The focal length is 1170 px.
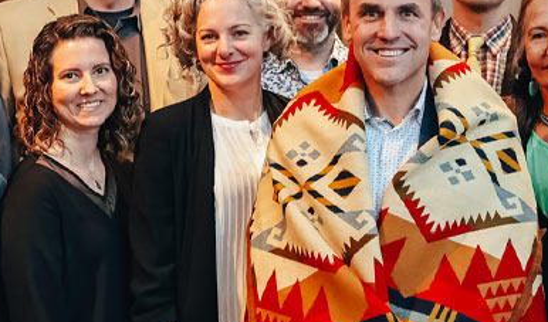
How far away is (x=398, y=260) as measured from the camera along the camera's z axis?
216 cm

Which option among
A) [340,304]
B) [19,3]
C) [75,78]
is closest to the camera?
[340,304]

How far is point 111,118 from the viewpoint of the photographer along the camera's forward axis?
2664 millimetres

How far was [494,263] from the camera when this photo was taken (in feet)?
7.07

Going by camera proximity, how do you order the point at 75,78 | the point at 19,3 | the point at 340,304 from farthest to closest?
1. the point at 19,3
2. the point at 75,78
3. the point at 340,304

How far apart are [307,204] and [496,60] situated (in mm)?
1215

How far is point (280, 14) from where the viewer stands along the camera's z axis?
2.54 m

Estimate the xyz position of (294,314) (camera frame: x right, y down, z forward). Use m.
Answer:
(0.04, 0.28, 2.16)

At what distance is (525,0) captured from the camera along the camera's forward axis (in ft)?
9.12

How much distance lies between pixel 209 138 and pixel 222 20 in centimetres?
25

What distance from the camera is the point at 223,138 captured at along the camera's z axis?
97.2 inches

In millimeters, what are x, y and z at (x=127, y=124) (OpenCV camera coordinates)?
(-329, -82, 2665)

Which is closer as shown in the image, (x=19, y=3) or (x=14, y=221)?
(x=14, y=221)

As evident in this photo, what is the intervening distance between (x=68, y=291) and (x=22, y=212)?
0.63 ft

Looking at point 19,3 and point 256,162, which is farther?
point 19,3

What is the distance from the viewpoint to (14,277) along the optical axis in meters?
2.44

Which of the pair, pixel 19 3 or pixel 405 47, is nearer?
pixel 405 47

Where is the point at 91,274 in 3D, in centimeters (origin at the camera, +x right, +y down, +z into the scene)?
(-38, 24, 249)

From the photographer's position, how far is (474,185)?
85.8 inches

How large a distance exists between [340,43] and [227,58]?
871 mm

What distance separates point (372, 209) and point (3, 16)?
139cm

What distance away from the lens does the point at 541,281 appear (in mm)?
2259

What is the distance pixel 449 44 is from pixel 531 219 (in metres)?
1.24
